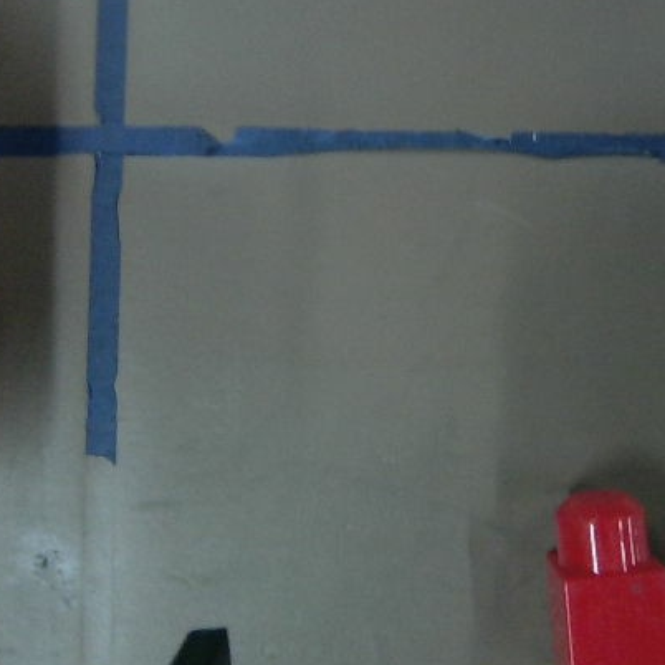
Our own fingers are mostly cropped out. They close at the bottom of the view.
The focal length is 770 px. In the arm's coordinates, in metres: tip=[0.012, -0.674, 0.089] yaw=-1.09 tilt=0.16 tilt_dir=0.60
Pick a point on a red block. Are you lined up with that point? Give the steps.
Red block: pixel (611, 589)
Spot straight below the gripper: (447, 555)
Offset right in the picture ~ 0.045 m
Offset up in the picture ~ -0.004 m
Picture right, in the arm's axes = (cos(yaw), sin(yaw)) = (cos(-1.09), sin(-1.09)) = (0.462, -0.887)
Picture up, in the arm's axes = (-sin(yaw), cos(yaw)) = (0.887, 0.462)
Move = offset right * picture right + offset up * picture up = 0.045 * (0.462, -0.887) + (-0.004) * (0.887, 0.462) = (0.017, -0.042) m
Target = tip + move = (0.012, -0.674) + (0.017, -0.042) = (0.029, -0.716) m
Length of the move = sqrt(0.017**2 + (-0.042)**2) = 0.045 m
Lined up (within 0.02 m)? 0.045 >= 0.02, so no
